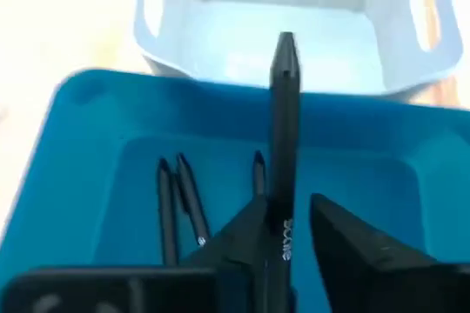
Operator: The barrel @ 284,248 or the blue tray @ 80,156: which is farther from the fingertips of the gripper?
Robot: the blue tray
Operator: Where is the black pen @ 284,122 relative to the blue tray @ 80,156 in the image, left or right?
Robot: right
Operator: Given the black pen @ 284,122, is the barrel @ 284,248 down or up from it in the picture?
Robot: down
Operator: When the blue tray @ 80,156 is the comparison point, does the black pen @ 284,122 sit farther from the camera or closer to it?
Robot: closer
